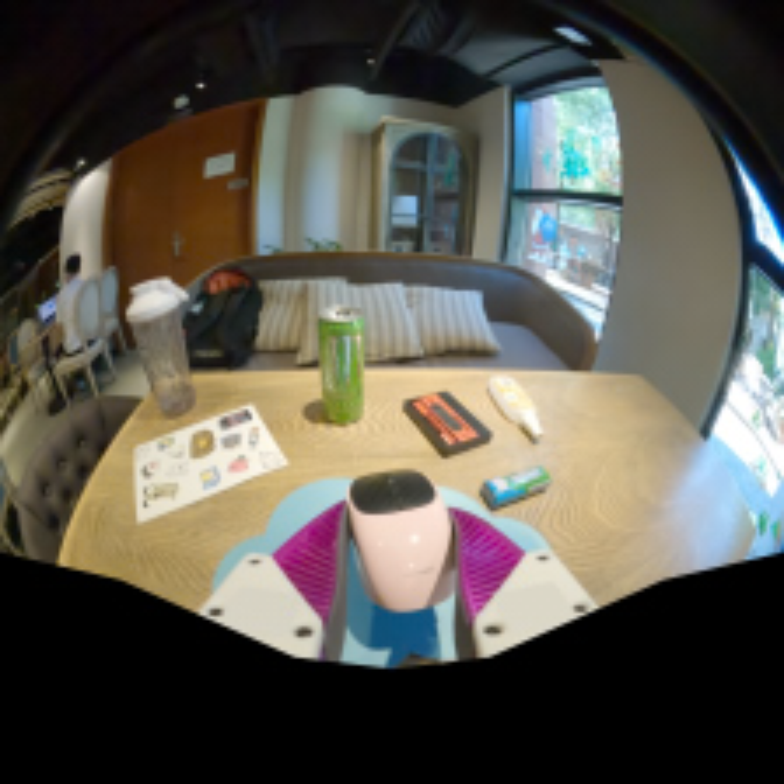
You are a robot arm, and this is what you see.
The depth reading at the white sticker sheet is 31.8 centimetres.
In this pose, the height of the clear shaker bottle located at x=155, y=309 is 20.4 centimetres.
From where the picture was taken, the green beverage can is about 35.2 centimetres away.
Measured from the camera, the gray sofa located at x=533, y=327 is 136.0 centimetres away.
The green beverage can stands 14.9 centimetres high.
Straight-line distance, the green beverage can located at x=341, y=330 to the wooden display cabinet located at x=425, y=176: 250.1 centimetres.
